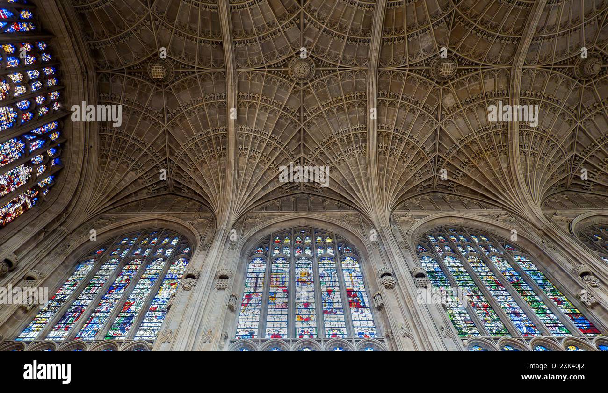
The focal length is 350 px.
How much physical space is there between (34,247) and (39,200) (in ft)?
8.71

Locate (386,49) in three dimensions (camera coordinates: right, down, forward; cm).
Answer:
(406, -722, 1709)

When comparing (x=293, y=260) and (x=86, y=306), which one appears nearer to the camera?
(x=86, y=306)

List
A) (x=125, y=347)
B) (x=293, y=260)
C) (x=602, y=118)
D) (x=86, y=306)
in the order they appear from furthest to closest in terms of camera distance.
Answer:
(x=602, y=118) > (x=293, y=260) > (x=86, y=306) > (x=125, y=347)

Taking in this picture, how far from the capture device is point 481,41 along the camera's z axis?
16625mm

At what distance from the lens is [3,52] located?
12.6 meters

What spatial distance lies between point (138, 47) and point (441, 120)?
15640 mm

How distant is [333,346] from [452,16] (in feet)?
49.4

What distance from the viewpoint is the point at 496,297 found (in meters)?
12.8

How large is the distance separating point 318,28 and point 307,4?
3.85 ft

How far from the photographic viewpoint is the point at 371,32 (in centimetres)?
1644

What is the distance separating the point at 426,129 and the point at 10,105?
18.5 m

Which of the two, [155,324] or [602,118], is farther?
[602,118]

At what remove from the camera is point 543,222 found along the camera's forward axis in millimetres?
15305

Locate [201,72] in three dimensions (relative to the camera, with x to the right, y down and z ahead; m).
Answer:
(-5.14, -6.23, 17.39)

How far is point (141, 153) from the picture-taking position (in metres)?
18.5

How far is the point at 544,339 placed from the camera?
10.6m

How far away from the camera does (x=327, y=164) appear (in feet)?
63.4

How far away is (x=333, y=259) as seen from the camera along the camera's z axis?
15.2m

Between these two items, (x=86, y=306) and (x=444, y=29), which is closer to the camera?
(x=86, y=306)

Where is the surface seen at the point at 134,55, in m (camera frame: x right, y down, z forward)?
(-8.20, -6.82, 16.84)

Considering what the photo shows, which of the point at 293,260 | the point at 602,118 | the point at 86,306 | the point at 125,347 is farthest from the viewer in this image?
the point at 602,118

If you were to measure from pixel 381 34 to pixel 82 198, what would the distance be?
16.3m
